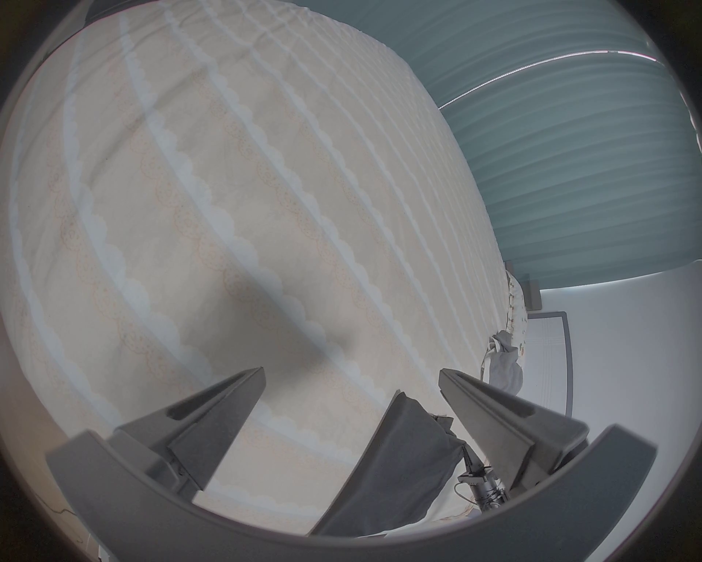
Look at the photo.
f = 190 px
- Of point x=396, y=386 and point x=447, y=239, which lies nearer to the camera?
= point x=396, y=386
- Now determine: point x=370, y=390 or point x=401, y=147, which is farther from the camera?
= point x=401, y=147
- Estimate the true distance between point x=447, y=239 and point x=396, y=386. [mm] Just the number.
= 309
- camera to point x=407, y=434 distance pls
[mm] Just the number.
= 200
- What is the depth value of point x=410, y=310, in mm? Just the number.
= 250
- distance from camera to point x=283, y=183, in mm? Just the number.
= 153
